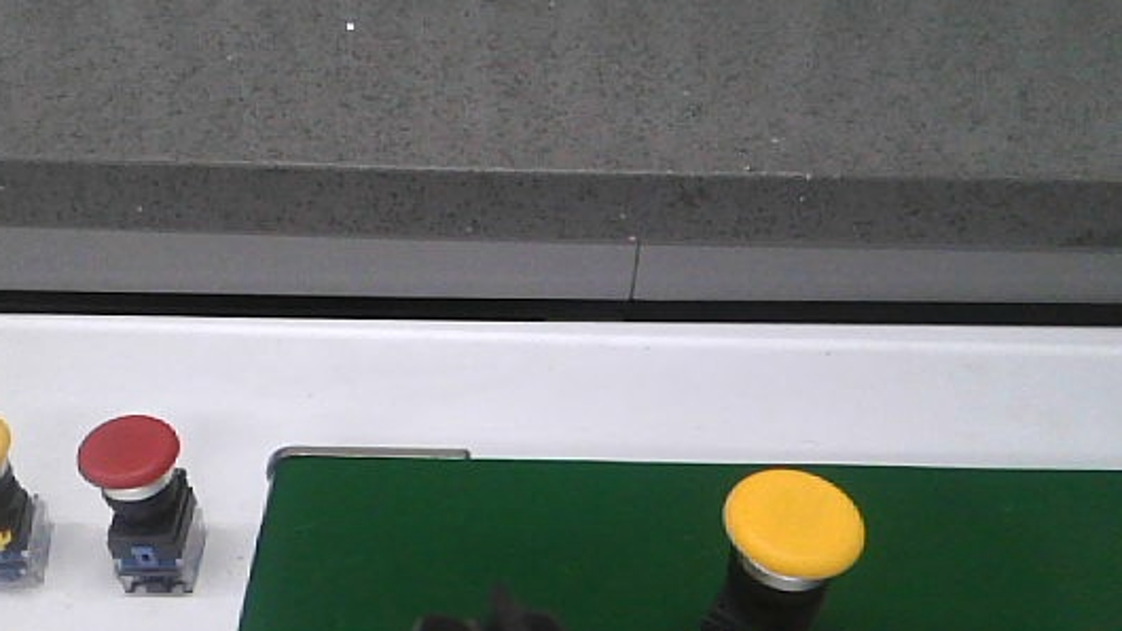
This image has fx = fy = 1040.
Shifting the yellow button at column 792, row 521 which way, left or right in the camera view, would widen the horizontal gap between it and the red button at column 130, row 449? Right.
Which way should a wrist camera swing, right or left, to re-center its view from the yellow button at column 792, row 521 to the red button at column 130, row 449? Left.
